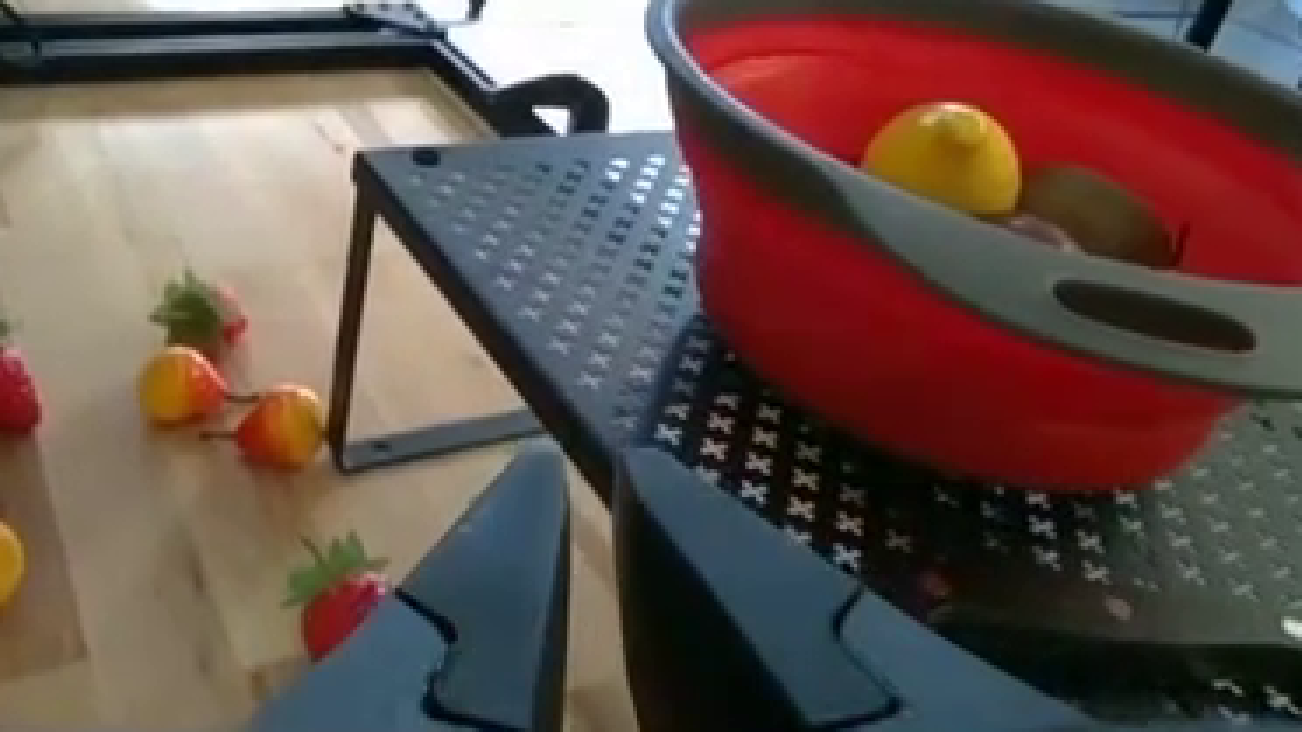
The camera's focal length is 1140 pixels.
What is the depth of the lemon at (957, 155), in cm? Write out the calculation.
True span ≈ 3.7 cm
Edge pixels: (883, 130), (1019, 176)
Span in pixels = √((1019 - 883)² + (176 - 130)²) = 144 px
Distance = focal length · true span / span in pixels = 1140 · 3.7 / 144 = 29.3 cm
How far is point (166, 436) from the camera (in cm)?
44.9
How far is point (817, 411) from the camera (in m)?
0.277
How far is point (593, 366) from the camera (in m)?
0.291
